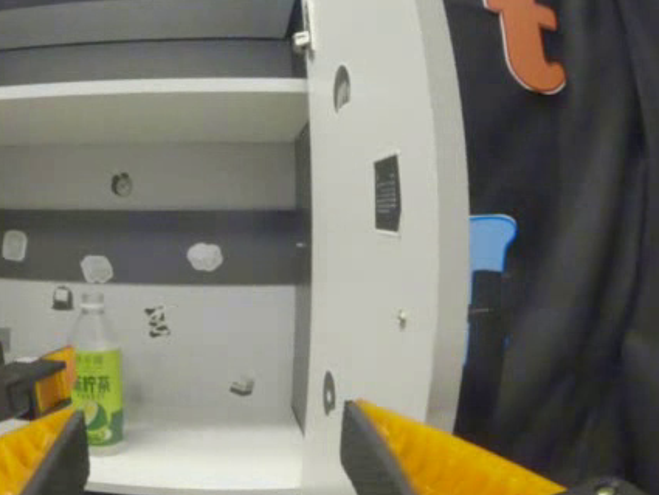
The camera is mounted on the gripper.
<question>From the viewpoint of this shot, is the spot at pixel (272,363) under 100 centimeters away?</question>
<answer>Yes.</answer>
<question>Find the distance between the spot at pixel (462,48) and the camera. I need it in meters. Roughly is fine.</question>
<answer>0.89 meters.</answer>
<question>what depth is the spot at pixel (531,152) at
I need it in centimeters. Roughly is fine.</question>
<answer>95 centimeters.</answer>
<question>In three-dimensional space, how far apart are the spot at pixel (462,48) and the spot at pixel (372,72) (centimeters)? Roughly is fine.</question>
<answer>72 centimeters.</answer>
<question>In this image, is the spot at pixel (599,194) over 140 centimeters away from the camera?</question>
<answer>No.</answer>
